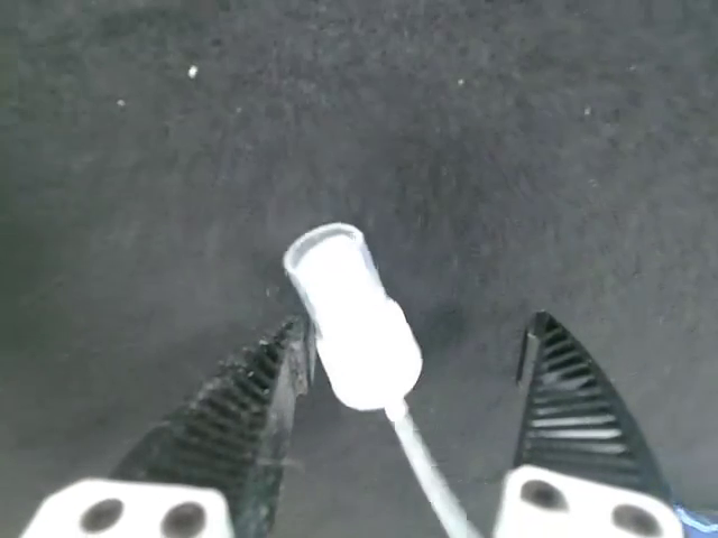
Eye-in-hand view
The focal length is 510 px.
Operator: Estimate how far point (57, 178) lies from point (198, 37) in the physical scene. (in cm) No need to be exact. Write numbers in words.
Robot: four centimetres
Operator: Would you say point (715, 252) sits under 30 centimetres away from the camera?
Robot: yes
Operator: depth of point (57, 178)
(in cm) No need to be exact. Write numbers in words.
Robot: ten centimetres
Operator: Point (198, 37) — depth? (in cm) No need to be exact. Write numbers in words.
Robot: nine centimetres
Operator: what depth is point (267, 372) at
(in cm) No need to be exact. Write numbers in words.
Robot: eleven centimetres
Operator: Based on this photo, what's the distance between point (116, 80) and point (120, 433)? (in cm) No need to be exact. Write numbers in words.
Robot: ten centimetres
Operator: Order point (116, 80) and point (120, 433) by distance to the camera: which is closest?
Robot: point (116, 80)
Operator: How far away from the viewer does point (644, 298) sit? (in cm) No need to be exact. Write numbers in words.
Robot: seventeen centimetres
